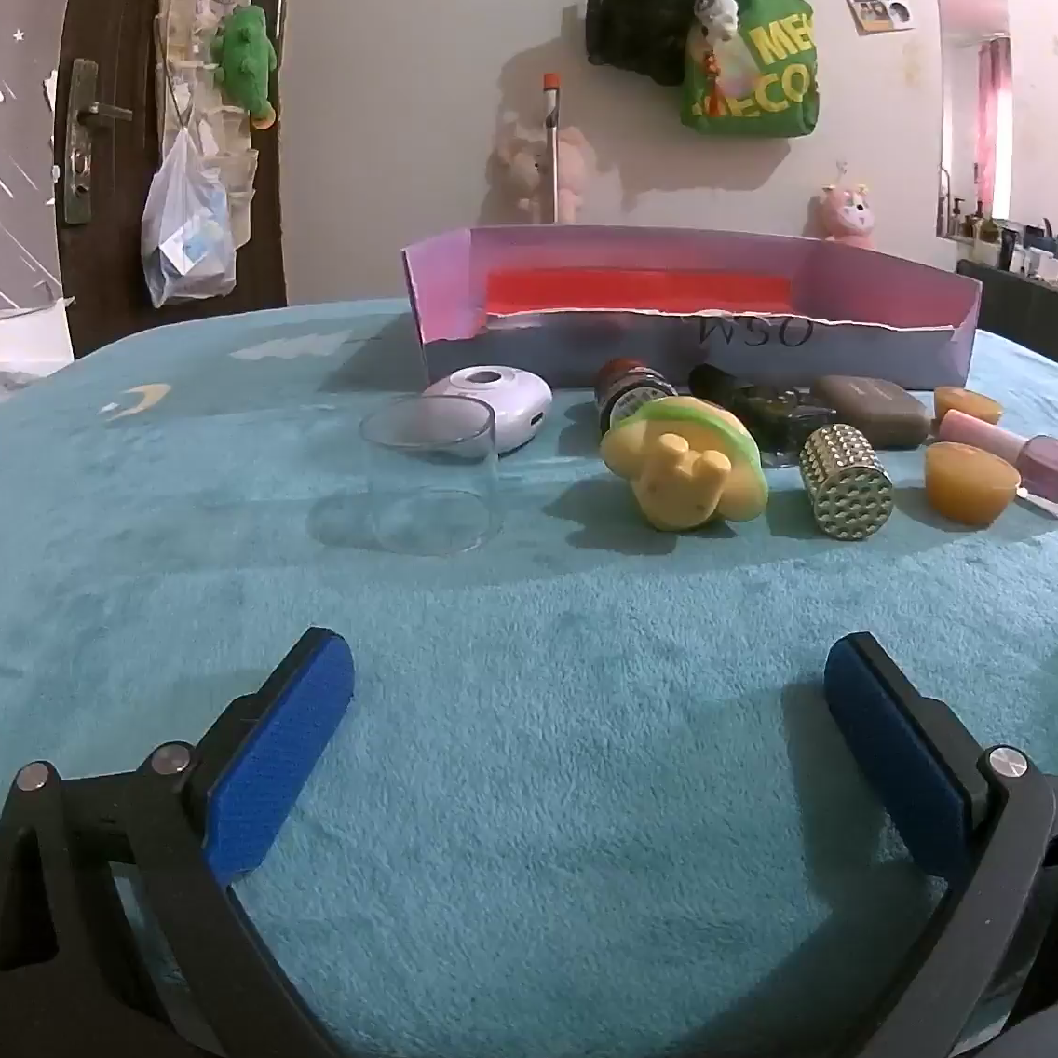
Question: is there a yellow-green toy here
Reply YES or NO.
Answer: YES

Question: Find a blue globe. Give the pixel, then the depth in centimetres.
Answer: I don't see a blue globe.

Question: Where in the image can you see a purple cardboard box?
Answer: (x=684, y=345)

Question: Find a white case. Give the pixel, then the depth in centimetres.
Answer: (x=498, y=406), 19.2 centimeters

